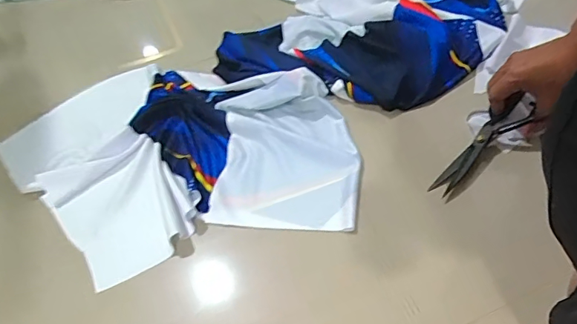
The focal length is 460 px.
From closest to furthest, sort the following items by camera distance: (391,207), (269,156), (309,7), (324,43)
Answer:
(391,207) → (269,156) → (324,43) → (309,7)

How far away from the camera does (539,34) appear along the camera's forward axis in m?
0.698

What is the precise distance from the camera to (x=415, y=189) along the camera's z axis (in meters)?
0.599

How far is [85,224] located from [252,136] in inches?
10.03

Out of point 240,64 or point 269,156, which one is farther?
point 240,64

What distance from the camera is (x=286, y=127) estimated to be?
0.712m

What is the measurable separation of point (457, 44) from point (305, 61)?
0.803 ft

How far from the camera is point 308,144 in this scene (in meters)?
0.679

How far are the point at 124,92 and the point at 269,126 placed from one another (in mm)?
265

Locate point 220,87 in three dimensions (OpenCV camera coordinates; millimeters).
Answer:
(-107, -120, 782)

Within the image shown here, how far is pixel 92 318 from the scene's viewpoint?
23.58 inches

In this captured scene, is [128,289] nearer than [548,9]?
Yes

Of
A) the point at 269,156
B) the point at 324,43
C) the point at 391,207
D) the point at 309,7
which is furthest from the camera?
the point at 309,7

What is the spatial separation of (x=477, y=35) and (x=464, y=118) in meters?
0.155

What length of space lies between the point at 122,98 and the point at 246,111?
218 millimetres

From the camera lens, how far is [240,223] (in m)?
0.623

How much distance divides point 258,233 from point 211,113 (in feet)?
0.754

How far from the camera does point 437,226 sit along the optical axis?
576mm

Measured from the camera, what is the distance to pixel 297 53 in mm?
768

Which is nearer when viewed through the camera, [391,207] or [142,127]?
[391,207]

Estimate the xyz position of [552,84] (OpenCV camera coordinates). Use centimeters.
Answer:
(33.9, -10.1, 56.4)

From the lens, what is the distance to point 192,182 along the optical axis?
2.164 ft

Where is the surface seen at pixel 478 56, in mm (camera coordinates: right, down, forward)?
(300, -167, 711)
